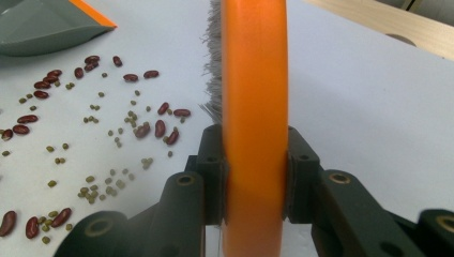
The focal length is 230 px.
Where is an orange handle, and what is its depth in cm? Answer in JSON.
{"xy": [254, 18], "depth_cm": 7.6}
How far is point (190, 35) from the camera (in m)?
0.284
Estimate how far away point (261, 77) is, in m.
0.078
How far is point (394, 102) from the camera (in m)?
0.218
